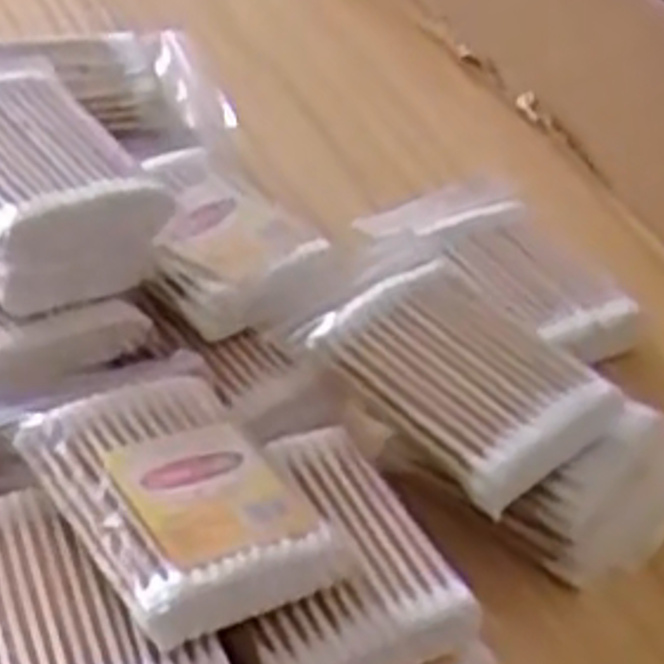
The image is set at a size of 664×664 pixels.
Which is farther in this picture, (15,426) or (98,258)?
(98,258)

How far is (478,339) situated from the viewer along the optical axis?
1.366ft

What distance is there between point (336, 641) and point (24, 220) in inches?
5.24

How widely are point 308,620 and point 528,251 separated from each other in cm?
19.2

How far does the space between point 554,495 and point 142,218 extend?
134mm

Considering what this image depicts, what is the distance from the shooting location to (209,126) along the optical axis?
0.489m

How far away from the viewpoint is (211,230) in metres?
0.431

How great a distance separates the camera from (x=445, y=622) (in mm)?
346

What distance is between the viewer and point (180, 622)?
323mm

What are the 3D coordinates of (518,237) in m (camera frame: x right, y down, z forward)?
(0.062, -0.032, 0.494)

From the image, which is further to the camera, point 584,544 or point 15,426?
point 584,544

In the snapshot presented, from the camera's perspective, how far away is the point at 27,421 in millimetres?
357

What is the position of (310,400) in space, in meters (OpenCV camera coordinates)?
(-0.006, 0.019, 0.402)

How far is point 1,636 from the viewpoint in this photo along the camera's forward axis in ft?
1.069

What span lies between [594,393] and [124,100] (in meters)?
0.190

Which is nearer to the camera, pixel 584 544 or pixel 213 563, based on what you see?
pixel 213 563

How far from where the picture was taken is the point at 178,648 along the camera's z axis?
323 mm

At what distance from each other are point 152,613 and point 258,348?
0.112 metres

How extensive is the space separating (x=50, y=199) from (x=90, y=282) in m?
0.034

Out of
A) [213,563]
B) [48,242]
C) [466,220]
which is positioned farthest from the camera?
[466,220]

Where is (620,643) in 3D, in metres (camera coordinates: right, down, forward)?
(0.076, 0.083, 0.391)

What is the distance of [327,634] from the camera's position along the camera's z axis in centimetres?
34.1

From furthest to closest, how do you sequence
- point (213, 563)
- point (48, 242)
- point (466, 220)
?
point (466, 220)
point (48, 242)
point (213, 563)
